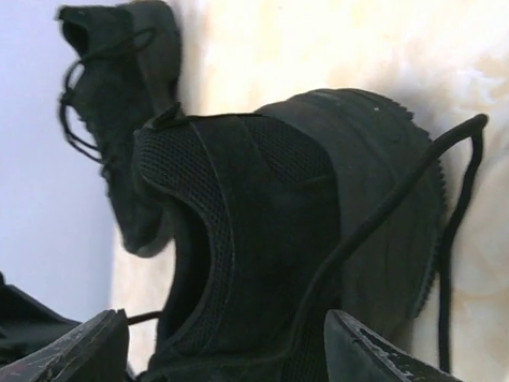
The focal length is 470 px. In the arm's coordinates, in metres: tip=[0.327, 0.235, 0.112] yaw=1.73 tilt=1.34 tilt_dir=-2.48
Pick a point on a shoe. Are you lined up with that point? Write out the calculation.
Shoe: at (267, 179)
Spot straight below the gripper: (384, 321)
Offset right in the picture ≈ 0.000 m
Offset up in the picture ≈ 0.049 m
Picture right, in the arm's axes = (cos(yaw), sin(yaw)) = (cos(1.73), sin(1.73)) = (-0.159, 0.987)
Picture up, in the arm's axes = (-sin(yaw), cos(yaw)) = (-0.987, -0.159)
Move = offset right · picture right + offset up · picture up = 0.000 · (-0.159, 0.987) + 0.049 · (-0.987, -0.159) = (-0.048, -0.008) m
Goal = tip + move = (0.327, 0.235) + (-0.048, -0.008) = (0.279, 0.227) m
Length of the move = √((-0.048)² + (-0.008)²) = 0.049 m
Lined up (within 0.02 m)? 0.049 ≥ 0.02, so no
